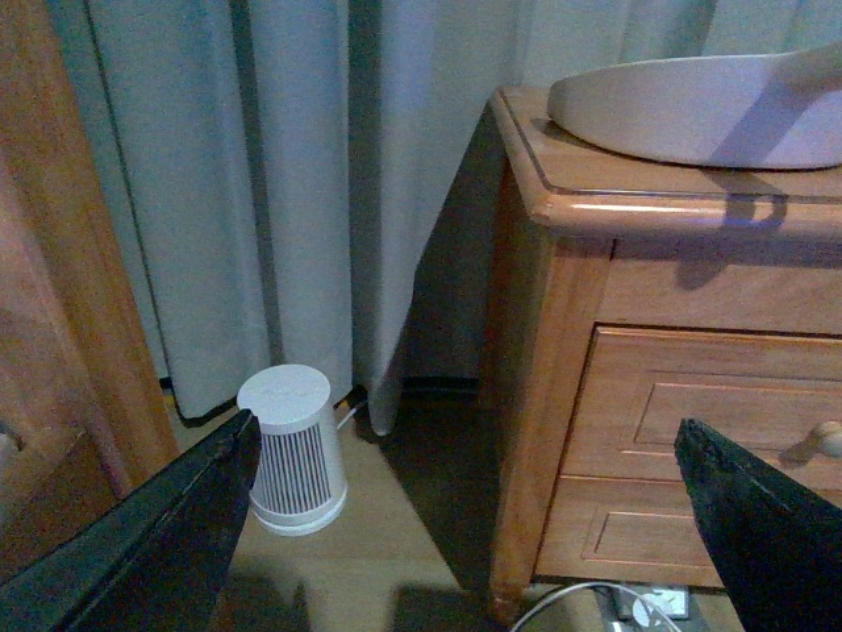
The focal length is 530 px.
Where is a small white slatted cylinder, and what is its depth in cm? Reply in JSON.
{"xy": [292, 449], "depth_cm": 64.2}
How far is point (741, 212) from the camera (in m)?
0.294
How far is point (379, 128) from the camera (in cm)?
58.0
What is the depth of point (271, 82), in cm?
56.6
